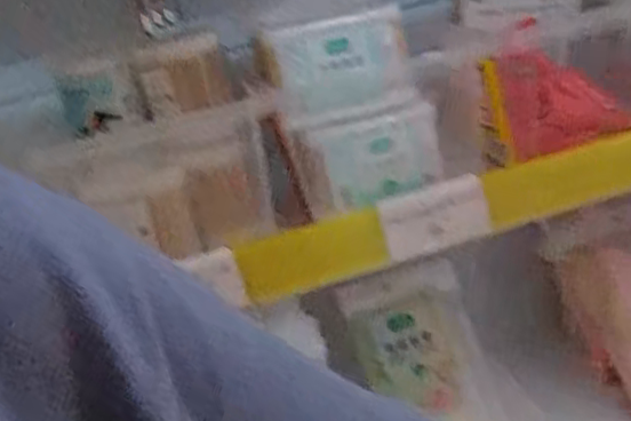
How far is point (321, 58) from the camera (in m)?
0.527
